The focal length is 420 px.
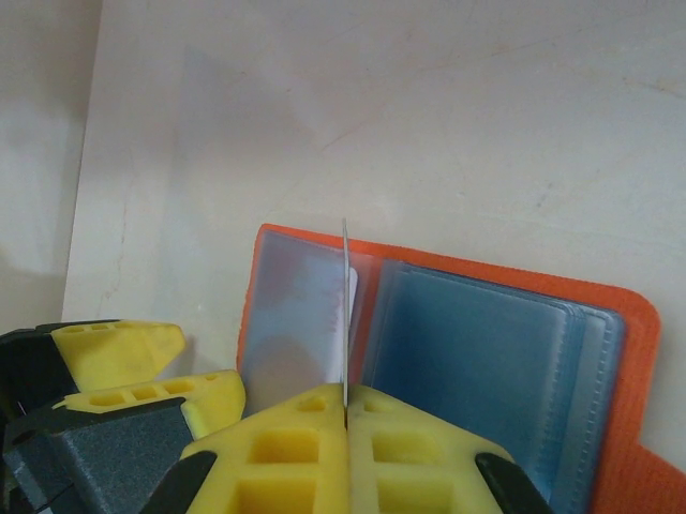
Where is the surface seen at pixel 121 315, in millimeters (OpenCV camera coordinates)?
(-182, 48, 347)

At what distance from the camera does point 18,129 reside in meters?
0.505

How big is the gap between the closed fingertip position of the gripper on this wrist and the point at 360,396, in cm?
1.1

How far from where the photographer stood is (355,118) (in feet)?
0.541

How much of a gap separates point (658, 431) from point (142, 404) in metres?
0.140

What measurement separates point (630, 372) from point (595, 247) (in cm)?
2.9

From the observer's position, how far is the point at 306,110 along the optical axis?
0.619 ft

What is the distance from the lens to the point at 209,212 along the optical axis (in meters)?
0.247

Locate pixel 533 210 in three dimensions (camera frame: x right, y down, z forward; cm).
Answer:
(5.1, -1.2, 11.1)

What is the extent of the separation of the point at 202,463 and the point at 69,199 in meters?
0.598

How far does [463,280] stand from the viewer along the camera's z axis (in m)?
0.117

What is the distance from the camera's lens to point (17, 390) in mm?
193

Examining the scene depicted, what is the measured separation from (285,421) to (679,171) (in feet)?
0.316

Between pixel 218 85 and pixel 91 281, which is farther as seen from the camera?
pixel 91 281

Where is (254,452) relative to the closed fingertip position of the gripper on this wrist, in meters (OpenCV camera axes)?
(-0.015, -0.002, -0.026)

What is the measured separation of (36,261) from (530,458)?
60.8cm

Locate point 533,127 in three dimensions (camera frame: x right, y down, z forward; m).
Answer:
(0.052, -0.035, 0.114)

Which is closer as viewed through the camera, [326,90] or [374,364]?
[374,364]

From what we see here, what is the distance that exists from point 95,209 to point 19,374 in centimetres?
28.9

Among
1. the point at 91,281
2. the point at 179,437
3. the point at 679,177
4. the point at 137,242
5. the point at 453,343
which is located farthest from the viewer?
the point at 91,281

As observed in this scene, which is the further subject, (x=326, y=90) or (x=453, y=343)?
(x=326, y=90)

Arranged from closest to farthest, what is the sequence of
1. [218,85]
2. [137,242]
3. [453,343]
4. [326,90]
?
1. [453,343]
2. [326,90]
3. [218,85]
4. [137,242]

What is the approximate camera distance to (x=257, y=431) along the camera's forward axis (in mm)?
71

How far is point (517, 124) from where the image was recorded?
0.117 meters

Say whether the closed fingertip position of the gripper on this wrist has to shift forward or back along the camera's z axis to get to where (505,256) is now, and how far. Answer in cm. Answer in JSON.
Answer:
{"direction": "forward", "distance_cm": 2.2}

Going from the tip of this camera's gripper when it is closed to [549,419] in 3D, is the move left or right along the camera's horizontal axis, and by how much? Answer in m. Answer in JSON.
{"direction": "right", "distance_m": 0.046}

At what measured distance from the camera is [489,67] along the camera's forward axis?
0.125 m
